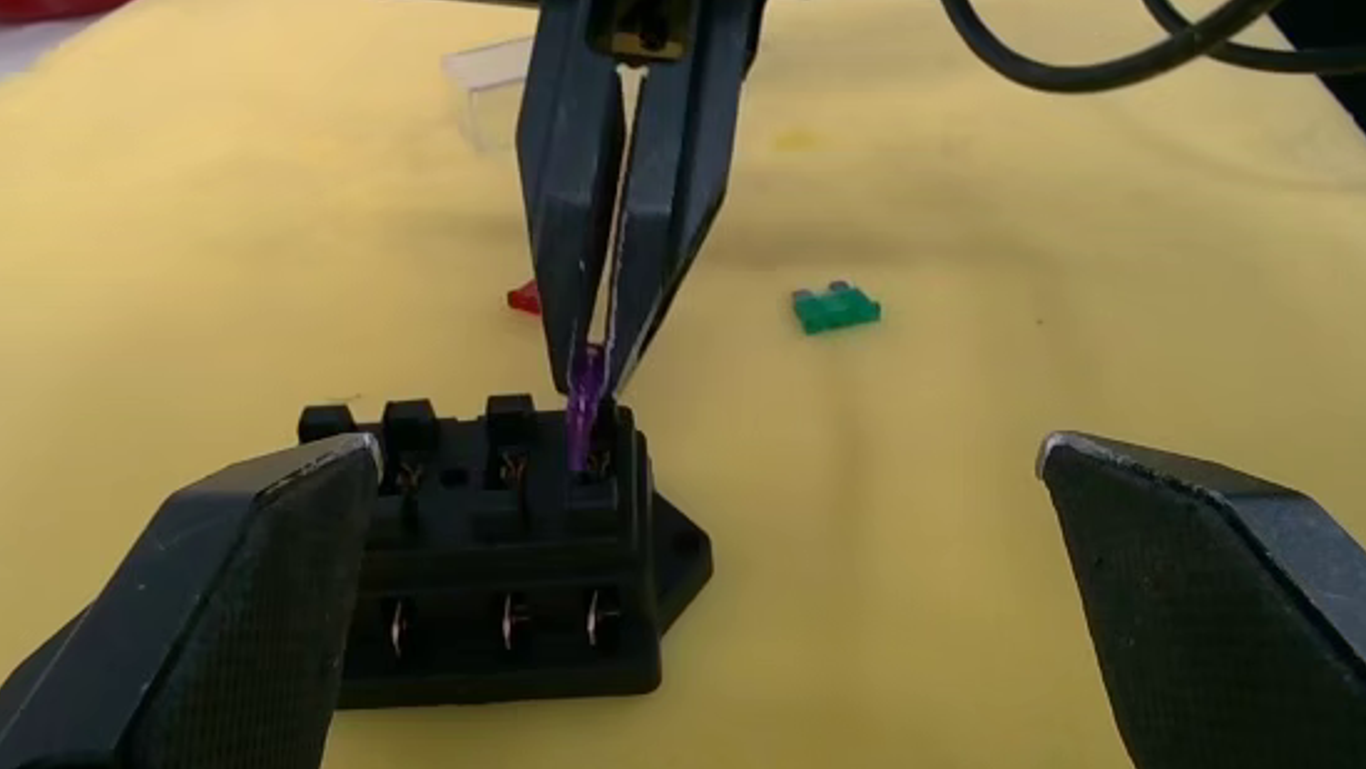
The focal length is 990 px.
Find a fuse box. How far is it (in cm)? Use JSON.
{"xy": [506, 563], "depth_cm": 15.4}
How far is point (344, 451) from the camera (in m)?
0.096
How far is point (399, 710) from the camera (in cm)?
16.0
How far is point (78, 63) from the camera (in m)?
0.452
